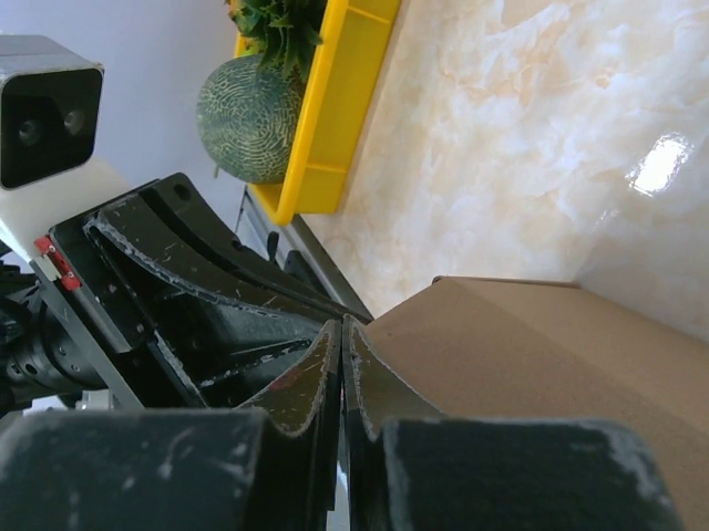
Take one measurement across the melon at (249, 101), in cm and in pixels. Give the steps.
Physical span ≈ 10.5 cm
Opposite edges: (233, 174), (260, 56)
Apparent span = √((260 − 233)² + (174 − 56)²) = 121 px
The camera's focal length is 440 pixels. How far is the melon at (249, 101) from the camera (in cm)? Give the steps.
Depth = focal length × physical span / apparent span = 440 × 10.5 / 121 = 38.2 cm
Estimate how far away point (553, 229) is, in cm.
22.7
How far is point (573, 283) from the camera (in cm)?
21.7
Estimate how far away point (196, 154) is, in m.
0.599
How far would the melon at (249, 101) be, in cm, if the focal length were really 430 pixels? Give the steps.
Depth = focal length × physical span / apparent span = 430 × 10.5 / 121 = 37.3 cm
